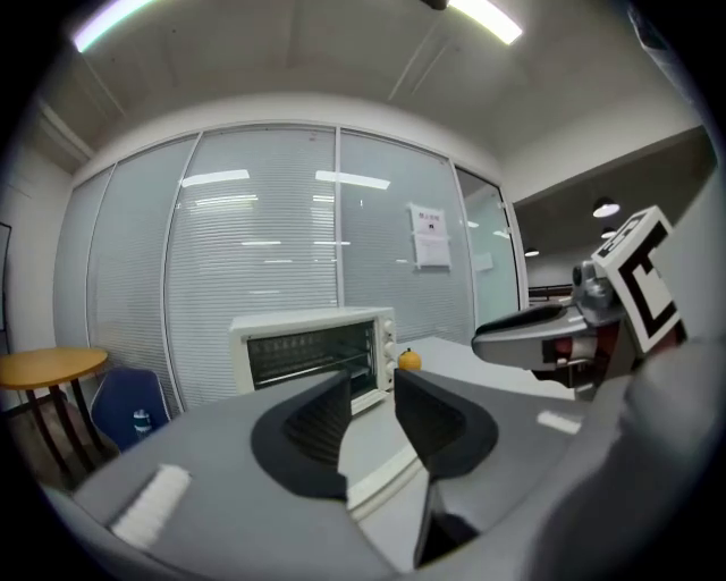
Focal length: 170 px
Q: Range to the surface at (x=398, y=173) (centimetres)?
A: Around 114 centimetres.
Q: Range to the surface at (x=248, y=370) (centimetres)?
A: Around 25 centimetres.
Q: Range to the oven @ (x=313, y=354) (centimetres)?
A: Around 57 centimetres.
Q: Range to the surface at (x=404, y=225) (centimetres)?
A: Around 111 centimetres.
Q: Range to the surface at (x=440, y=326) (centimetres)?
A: Around 115 centimetres.
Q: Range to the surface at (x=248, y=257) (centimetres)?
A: Around 80 centimetres.
